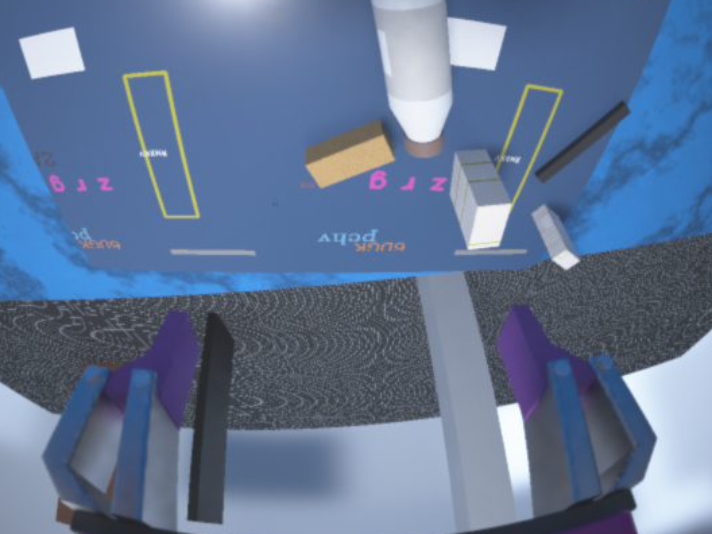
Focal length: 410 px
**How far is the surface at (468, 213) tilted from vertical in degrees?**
1

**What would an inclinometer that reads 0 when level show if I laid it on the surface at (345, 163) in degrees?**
0

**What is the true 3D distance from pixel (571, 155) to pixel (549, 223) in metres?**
0.074

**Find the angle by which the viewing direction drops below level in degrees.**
36

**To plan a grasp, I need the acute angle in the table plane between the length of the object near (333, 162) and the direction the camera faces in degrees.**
70

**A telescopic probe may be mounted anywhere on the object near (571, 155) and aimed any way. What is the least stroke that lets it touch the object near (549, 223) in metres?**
0.037

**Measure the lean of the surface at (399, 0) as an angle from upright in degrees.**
68

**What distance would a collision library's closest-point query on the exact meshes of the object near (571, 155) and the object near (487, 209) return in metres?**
0.055

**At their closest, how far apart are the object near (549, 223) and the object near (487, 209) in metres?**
0.078

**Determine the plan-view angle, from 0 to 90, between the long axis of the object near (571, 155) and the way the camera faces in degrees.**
43

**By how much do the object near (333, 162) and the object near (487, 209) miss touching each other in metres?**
0.056

